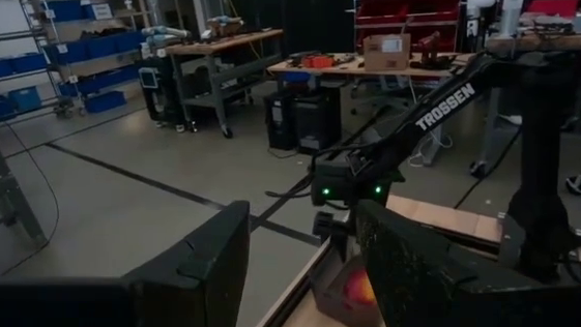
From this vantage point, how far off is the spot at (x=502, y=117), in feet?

9.0 ft.

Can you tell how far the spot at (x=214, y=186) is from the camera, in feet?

9.7 ft.

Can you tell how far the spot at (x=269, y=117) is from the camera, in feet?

11.5 ft.

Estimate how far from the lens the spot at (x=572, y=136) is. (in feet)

9.4 ft.

